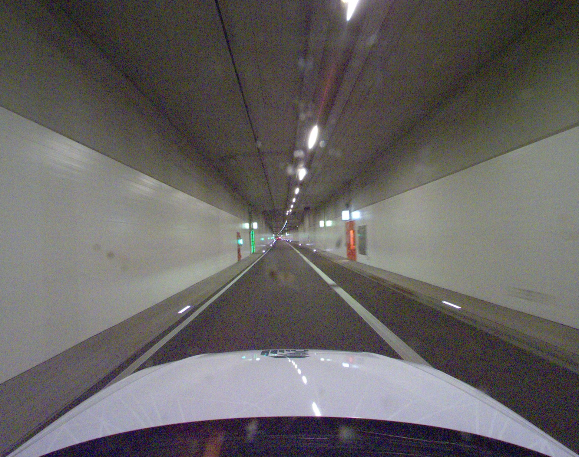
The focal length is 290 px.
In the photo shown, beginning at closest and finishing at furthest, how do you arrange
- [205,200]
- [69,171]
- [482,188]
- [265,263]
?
[69,171], [482,188], [205,200], [265,263]

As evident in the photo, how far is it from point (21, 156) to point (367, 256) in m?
14.4

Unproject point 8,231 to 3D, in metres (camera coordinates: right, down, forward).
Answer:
(-3.18, 0.04, 3.23)

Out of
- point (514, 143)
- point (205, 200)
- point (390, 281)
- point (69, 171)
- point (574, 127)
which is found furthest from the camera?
point (205, 200)

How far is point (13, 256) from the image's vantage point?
3.25 m

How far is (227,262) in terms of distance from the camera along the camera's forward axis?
51.9 ft

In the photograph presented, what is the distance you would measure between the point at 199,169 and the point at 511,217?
9.68 meters

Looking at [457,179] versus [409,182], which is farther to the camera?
[409,182]

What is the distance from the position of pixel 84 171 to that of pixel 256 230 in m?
30.0

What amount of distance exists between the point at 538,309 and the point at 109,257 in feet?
24.9

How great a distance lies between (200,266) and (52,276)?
6905 mm

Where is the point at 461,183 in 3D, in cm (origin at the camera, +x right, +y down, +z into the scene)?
(416, -106, 731)

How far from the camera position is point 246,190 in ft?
67.1

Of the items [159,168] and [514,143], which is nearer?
[514,143]

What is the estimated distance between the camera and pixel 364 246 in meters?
16.0

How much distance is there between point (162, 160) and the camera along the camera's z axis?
7.70m

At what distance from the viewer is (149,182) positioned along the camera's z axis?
6.90 meters

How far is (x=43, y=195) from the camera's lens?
375 cm

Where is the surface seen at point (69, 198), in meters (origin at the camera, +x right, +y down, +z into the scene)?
(-3.23, -0.43, 4.22)

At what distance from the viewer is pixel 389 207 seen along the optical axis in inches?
478

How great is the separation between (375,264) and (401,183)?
15.8ft

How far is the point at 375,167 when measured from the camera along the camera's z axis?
45.1 feet

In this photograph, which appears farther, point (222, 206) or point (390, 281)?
point (222, 206)
